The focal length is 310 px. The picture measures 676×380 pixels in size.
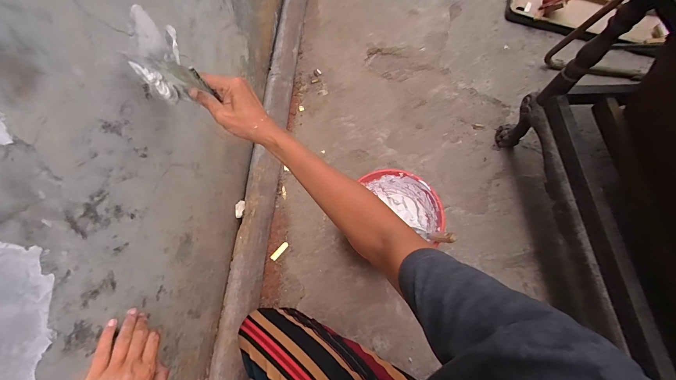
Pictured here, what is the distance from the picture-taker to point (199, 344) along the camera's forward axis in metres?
0.63

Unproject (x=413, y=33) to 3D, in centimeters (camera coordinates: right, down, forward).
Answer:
(28.3, -59.0, 116.2)

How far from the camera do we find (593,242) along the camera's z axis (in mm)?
652

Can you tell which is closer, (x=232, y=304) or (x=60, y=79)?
(x=60, y=79)

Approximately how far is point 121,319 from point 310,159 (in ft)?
1.04

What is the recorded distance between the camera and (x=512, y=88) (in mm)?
1078

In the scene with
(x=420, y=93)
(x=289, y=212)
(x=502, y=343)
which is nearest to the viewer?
(x=502, y=343)

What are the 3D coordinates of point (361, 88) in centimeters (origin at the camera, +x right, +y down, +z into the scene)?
(8.0, -34.4, 104.2)

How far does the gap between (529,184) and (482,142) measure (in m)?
0.19

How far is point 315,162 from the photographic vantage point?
1.352 feet

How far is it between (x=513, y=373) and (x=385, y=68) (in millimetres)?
1082

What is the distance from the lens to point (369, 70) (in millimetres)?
1058

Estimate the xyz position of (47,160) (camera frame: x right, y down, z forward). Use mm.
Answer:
(-272, -28, 289)

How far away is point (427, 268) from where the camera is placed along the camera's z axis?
31.4 cm

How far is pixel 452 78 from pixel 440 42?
19.9 cm

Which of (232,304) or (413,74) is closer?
(232,304)

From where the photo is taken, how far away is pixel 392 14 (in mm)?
1173

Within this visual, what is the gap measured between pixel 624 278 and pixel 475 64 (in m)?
0.81

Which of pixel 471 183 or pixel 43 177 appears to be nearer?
pixel 43 177

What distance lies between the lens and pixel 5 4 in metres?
0.25

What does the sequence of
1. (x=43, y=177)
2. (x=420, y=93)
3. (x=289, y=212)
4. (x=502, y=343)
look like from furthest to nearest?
(x=420, y=93)
(x=289, y=212)
(x=43, y=177)
(x=502, y=343)

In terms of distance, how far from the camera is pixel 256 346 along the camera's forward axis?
1.931ft

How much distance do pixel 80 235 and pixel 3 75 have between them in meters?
0.16
